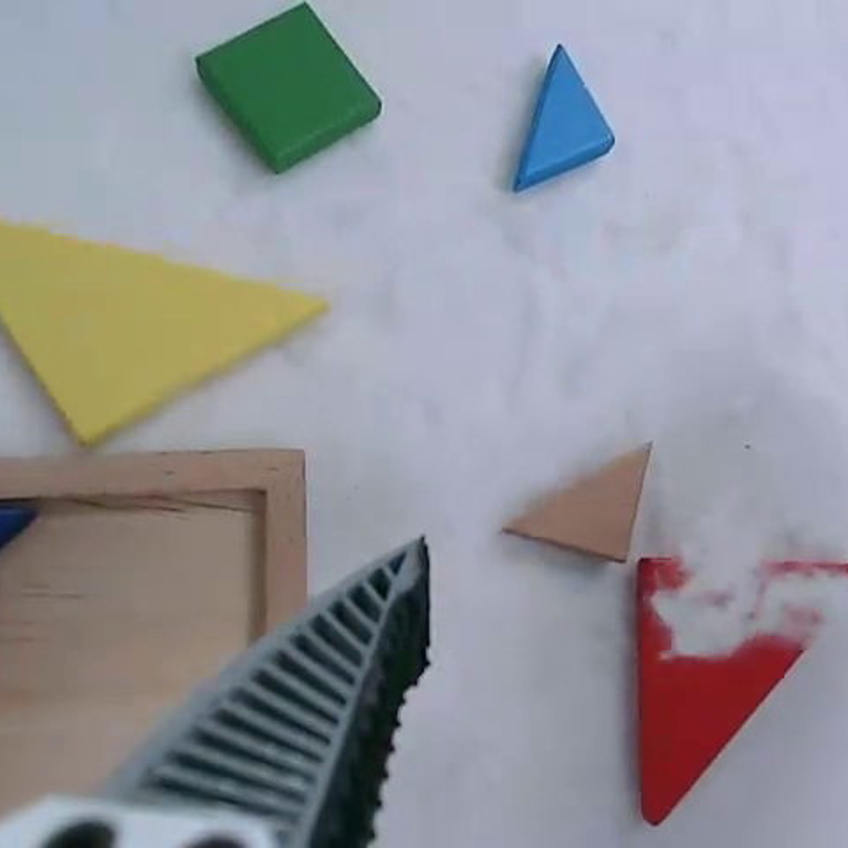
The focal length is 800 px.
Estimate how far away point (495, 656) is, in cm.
19.9
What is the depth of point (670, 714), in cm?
19.9
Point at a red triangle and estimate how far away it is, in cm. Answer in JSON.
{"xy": [695, 698], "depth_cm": 20.0}
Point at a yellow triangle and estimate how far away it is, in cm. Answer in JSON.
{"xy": [117, 327], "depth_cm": 18.7}
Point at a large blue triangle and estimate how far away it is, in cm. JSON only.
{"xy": [569, 133], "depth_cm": 21.4}
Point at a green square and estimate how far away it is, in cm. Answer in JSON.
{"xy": [283, 78], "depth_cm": 19.9}
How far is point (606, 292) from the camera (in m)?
0.214
